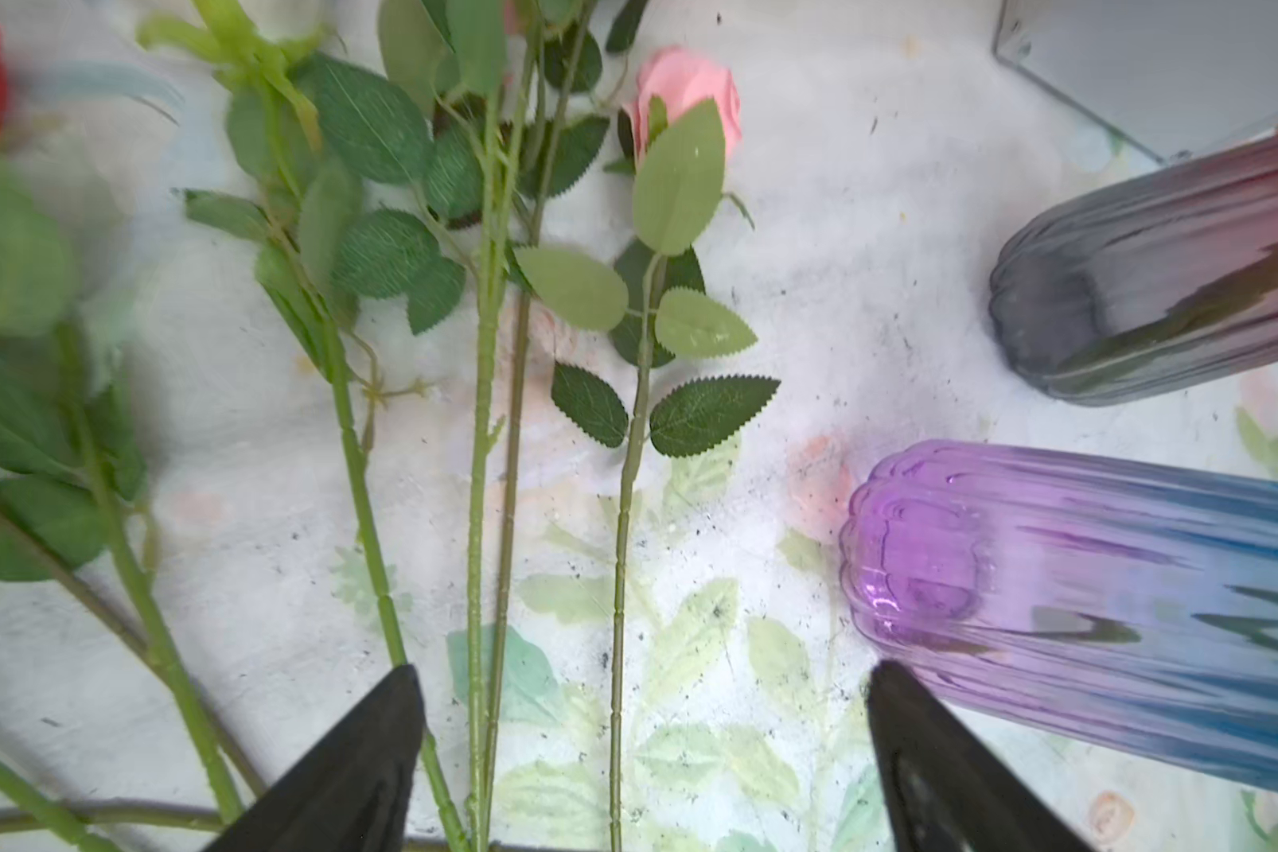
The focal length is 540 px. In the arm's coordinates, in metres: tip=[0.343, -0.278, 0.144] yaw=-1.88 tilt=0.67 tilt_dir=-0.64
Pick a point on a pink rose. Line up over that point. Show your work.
Pink rose: pixel (677, 76)
Spot straight below the gripper: (574, 575)
Gap right in the picture ≈ 0.035 m
Gap up in the picture ≈ 0.192 m
Picture right, in the arm's axes = (cos(yaw), sin(yaw)) = (cos(-1.88), sin(-1.88)) = (-0.304, -0.953)
Picture up, in the arm's axes = (-sin(yaw), cos(yaw)) = (0.953, -0.304)
Move = gap right × picture right + gap up × picture up = 0.035 × (-0.304, -0.953) + 0.192 × (0.953, -0.304) = (0.172, -0.092) m
Goal = tip + move = (0.343, -0.278) + (0.172, -0.092) = (0.515, -0.370) m
Distance to move = √(0.172² + (-0.092)²) = 0.195 m
Lined up before moving (within 0.02 m)? 0.195 ≥ 0.02, so no
